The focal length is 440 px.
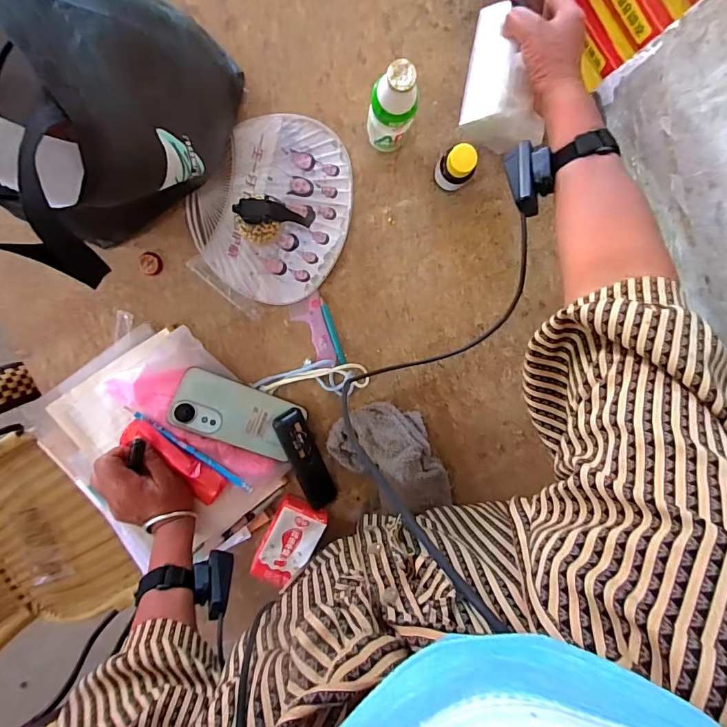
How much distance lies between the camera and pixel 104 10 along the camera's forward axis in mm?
321

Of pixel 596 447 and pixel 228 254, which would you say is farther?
pixel 228 254

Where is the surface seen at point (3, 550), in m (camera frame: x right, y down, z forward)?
(-0.740, 0.384, 0.907)

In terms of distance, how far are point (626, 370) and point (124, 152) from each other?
36.0cm

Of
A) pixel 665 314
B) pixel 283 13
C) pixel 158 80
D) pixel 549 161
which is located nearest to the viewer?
pixel 665 314

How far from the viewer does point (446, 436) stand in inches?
24.31

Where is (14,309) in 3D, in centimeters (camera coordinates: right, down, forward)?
(-43.8, -6.8, 55.6)

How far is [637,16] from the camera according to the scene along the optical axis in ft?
2.94

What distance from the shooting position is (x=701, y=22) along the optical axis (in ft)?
1.36

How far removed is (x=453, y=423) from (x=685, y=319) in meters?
0.35

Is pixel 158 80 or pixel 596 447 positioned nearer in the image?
pixel 596 447

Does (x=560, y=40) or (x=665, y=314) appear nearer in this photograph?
(x=665, y=314)

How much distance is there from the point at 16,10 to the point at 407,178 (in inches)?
16.08

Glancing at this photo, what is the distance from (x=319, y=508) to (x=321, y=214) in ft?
1.27

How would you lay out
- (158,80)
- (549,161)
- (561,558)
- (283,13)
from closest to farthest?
(561,558) → (158,80) → (549,161) → (283,13)

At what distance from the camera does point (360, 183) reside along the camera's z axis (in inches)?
22.14

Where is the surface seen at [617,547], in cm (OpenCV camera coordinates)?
(13.5, 9.8, 23.5)

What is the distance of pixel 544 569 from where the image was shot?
243mm

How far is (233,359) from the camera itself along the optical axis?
0.58 meters

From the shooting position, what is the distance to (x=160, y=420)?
0.54 meters

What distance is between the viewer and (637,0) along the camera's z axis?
2.888ft

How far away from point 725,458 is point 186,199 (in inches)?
22.76

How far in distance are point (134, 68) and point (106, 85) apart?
0.06 m
